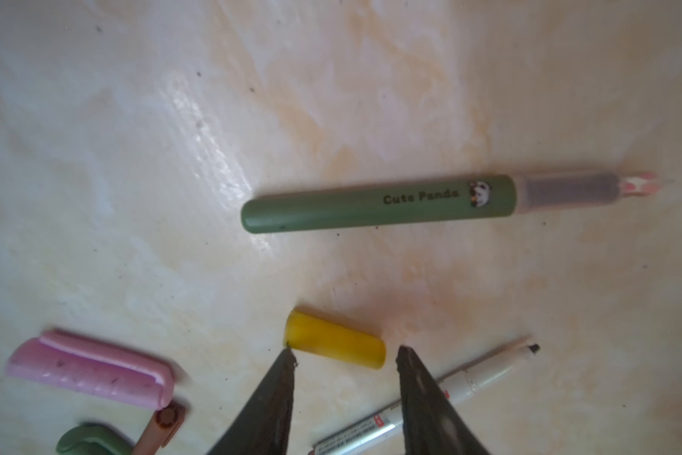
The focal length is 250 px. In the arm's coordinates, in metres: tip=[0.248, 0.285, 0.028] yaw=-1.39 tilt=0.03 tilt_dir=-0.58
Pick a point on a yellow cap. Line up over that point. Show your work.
Yellow cap: at (335, 339)
Going straight down, the gripper lands at: (342, 345)
Gap right in the image ≈ -0.003 m
Gap up in the image ≈ 0.003 m
Image right, in the arm's axes = (cos(yaw), sin(yaw)) = (cos(-1.39), sin(-1.39)) = (0.180, -0.984)
Image up, in the arm's axes = (-sin(yaw), cos(yaw)) = (0.984, 0.180)
Move = gap right · image right + gap up · image up = -0.003 · (0.180, -0.984) + 0.003 · (0.984, 0.180) = (0.002, 0.003) m
Goal = tip + move = (0.248, 0.285) + (0.002, 0.003) = (0.250, 0.288) m
Length of the move = √(0.002² + 0.003²) = 0.004 m
Lined up before moving (within 0.02 m)? 0.004 < 0.02, so yes
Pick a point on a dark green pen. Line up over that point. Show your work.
Dark green pen: at (376, 204)
Going straight down, the gripper lands at: (342, 345)
Gap right in the image ≈ 0.010 m
Gap up in the image ≈ 0.057 m
Image right, in the arm's axes = (cos(yaw), sin(yaw)) = (cos(-1.39), sin(-1.39)) = (0.180, -0.984)
Image up, in the arm's axes = (-sin(yaw), cos(yaw)) = (0.984, 0.180)
Move = gap right · image right + gap up · image up = 0.010 · (0.180, -0.984) + 0.057 · (0.984, 0.180) = (0.058, 0.000) m
Goal = tip + move = (0.248, 0.285) + (0.058, 0.000) = (0.306, 0.285) m
Length of the move = √(0.058² + 0.000²) = 0.058 m
Lined up before moving (within 0.02 m)? 0.058 ≥ 0.02, so no
